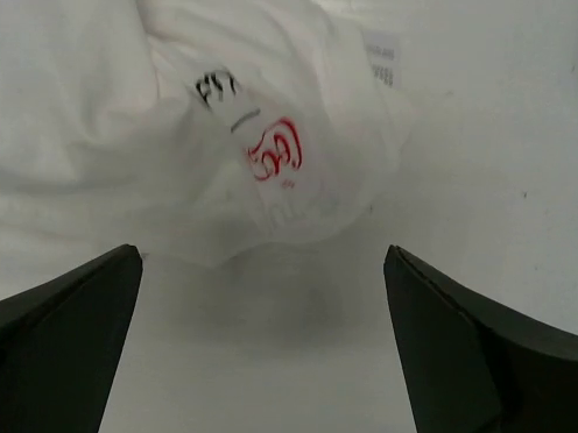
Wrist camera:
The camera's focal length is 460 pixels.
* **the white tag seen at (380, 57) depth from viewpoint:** 8.4 in
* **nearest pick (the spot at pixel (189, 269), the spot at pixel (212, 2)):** the spot at pixel (212, 2)
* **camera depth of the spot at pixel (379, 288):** 9.8 in
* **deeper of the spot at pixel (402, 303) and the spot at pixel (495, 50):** the spot at pixel (495, 50)
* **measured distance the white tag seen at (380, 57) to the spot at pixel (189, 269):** 5.6 in
